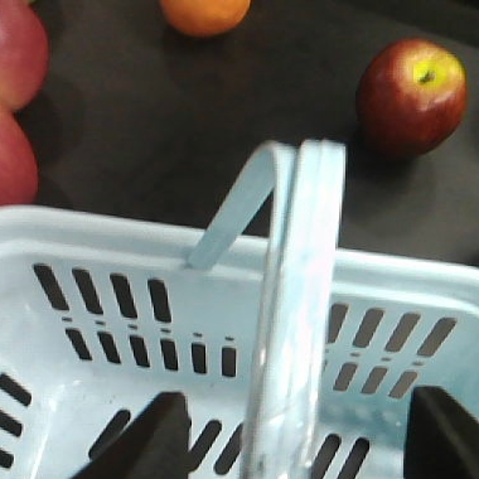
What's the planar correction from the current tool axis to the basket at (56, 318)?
Move the gripper 12.0 centimetres left and 6.3 centimetres down.
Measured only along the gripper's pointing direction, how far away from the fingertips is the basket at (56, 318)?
Something like 18.8 centimetres.
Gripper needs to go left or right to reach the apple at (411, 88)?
Should be right.
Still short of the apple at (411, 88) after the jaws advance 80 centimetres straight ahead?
Nope.
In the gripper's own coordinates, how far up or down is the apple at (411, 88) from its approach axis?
The gripper's vertical error to the apple at (411, 88), expressed in its own frame, is 3.7 centimetres up.
